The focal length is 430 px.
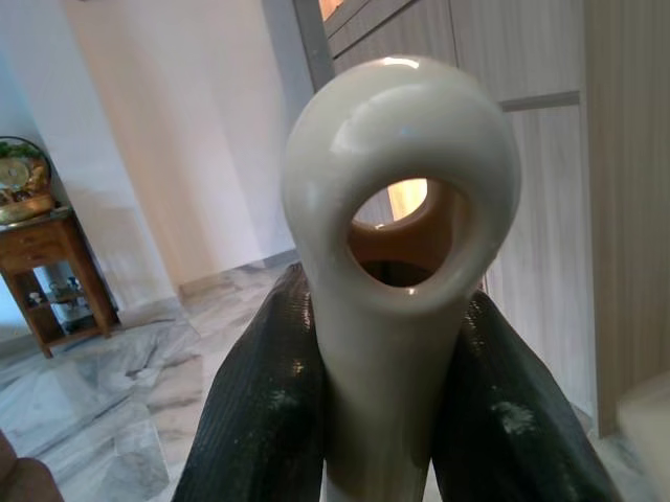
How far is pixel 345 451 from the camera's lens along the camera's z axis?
2.79 inches

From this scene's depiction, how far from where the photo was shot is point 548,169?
84.6 centimetres

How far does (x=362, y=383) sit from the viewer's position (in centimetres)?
6.3

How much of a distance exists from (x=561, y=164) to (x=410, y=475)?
87.5cm

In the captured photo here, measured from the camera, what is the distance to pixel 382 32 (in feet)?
4.391

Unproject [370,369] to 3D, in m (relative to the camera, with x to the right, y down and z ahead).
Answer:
(0.005, 0.017, 0.061)

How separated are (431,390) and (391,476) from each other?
20 millimetres

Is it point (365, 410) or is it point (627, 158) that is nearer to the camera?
point (365, 410)

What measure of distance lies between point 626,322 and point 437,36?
79.8 cm

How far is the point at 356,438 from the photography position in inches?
2.71

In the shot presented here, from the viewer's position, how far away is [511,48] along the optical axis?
2.743 feet

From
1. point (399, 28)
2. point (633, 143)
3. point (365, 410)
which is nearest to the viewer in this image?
point (365, 410)

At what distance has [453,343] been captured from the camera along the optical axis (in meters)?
0.063

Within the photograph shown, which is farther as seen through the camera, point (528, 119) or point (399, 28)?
point (399, 28)

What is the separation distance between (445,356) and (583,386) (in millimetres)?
1061

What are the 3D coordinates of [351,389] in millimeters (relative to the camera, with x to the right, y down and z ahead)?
(2, 21, 64)

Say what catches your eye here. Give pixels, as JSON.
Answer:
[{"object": "cream brush handle", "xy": [399, 240]}]

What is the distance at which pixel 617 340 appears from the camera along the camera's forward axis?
2.871 feet
